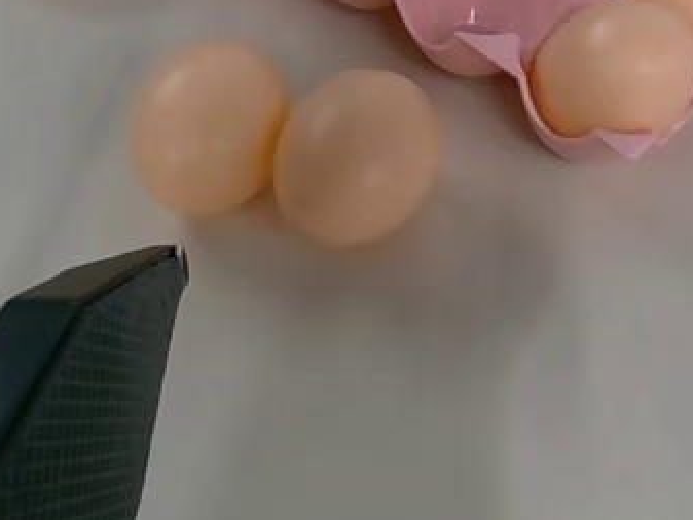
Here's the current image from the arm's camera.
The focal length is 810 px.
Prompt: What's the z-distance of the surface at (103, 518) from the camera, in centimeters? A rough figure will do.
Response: I'd say 8 cm.

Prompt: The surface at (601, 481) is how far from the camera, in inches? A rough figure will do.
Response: The surface at (601, 481) sits about 7 in away.

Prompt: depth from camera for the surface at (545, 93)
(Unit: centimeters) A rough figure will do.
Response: Looks like 21 cm.

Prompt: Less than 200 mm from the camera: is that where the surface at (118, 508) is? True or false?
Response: True.

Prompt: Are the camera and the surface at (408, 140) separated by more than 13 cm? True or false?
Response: True.

